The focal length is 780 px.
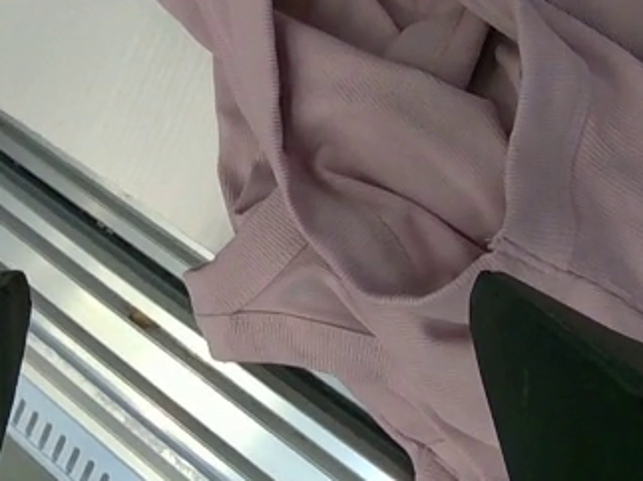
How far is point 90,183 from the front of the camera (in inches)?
15.61

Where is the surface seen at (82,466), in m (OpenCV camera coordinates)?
(-0.130, 0.123, 0.422)

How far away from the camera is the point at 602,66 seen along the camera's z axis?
0.26 m

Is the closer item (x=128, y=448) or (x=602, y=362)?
(x=602, y=362)

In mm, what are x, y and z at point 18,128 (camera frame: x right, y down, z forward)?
(-168, -62, 418)

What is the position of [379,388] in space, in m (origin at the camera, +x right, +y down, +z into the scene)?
(0.024, 0.062, 0.336)

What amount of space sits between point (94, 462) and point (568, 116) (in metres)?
0.30

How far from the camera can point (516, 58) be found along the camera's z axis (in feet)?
0.89

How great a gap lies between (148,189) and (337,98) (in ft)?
0.45

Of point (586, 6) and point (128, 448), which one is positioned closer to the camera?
point (586, 6)

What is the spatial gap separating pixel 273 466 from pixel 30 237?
180 millimetres

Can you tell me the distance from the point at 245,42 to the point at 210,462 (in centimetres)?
21.1

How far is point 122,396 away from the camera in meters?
0.40

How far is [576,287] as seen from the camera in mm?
259

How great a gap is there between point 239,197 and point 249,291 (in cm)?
4.0

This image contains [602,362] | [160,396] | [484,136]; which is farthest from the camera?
[160,396]

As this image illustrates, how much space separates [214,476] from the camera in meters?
0.39

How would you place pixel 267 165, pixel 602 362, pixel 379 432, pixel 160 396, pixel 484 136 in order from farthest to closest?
1. pixel 160 396
2. pixel 379 432
3. pixel 267 165
4. pixel 484 136
5. pixel 602 362

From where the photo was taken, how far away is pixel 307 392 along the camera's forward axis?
1.208ft

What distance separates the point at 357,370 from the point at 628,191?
5.15 inches

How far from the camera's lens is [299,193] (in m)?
0.28

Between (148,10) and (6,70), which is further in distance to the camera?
(6,70)

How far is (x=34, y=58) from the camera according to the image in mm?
396
